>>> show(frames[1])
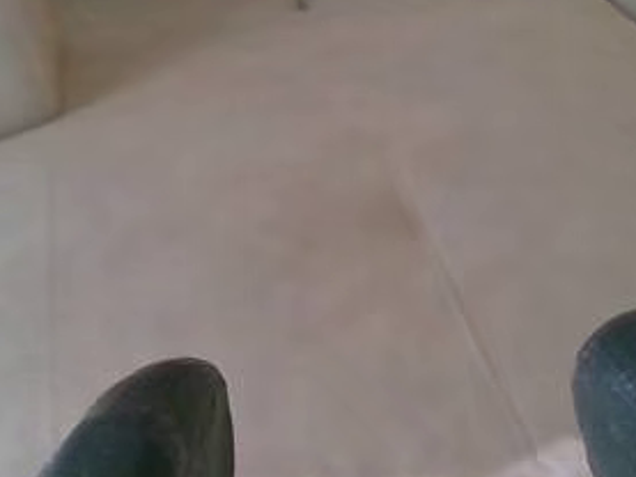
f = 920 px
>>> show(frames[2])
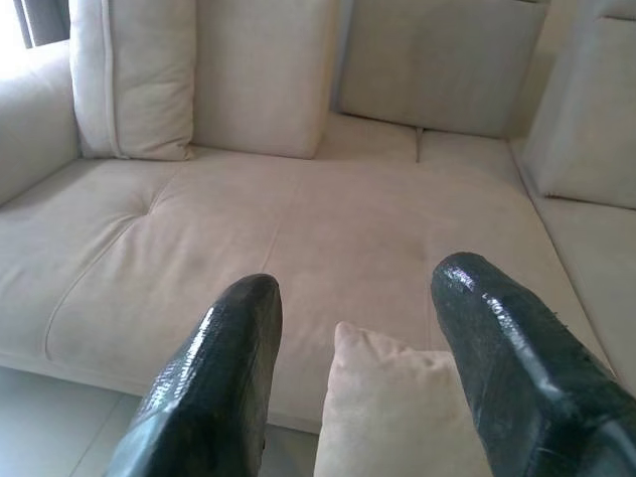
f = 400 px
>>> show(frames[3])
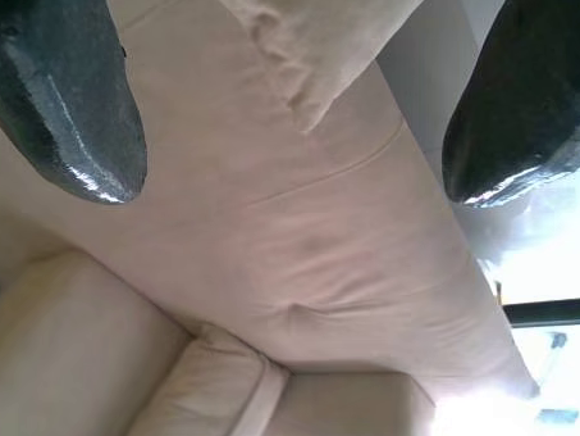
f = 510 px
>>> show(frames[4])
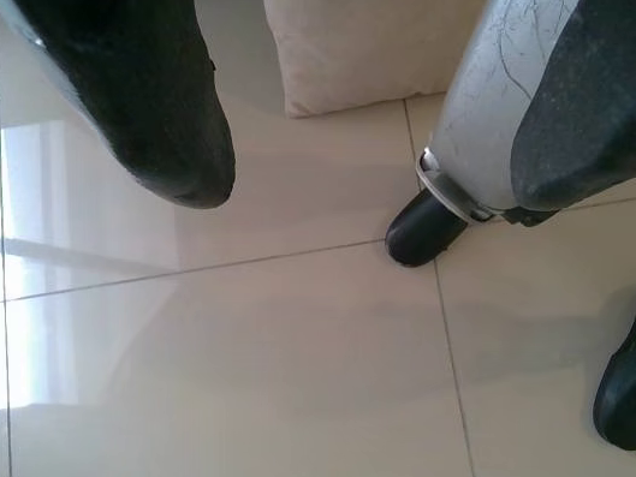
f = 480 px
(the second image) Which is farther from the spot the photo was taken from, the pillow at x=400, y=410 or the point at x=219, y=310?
The pillow at x=400, y=410.
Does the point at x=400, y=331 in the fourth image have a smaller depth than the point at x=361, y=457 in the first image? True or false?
False.
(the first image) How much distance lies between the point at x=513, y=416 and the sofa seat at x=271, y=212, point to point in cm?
Roughly 27.3 cm.
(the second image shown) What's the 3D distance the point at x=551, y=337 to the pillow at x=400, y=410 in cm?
Roughly 38.2 cm.
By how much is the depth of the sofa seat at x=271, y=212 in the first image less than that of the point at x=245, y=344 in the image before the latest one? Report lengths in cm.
28.9 cm.
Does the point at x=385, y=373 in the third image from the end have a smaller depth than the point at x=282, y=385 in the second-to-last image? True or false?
True.
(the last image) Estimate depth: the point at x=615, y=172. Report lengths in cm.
Roughly 7.4 cm.
